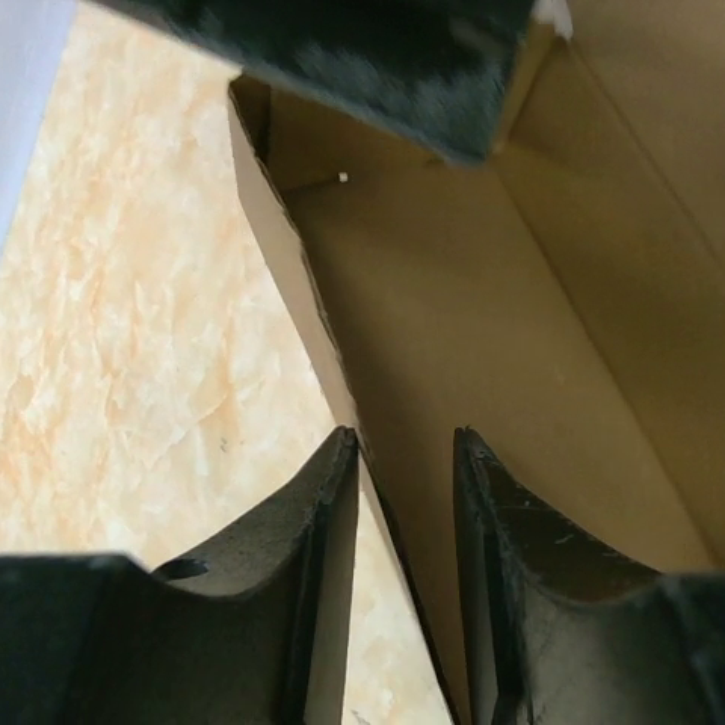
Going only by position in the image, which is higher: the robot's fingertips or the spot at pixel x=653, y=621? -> the robot's fingertips
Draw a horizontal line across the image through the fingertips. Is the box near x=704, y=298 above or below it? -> above
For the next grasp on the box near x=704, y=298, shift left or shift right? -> right
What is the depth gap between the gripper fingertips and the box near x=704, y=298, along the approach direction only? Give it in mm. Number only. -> 54
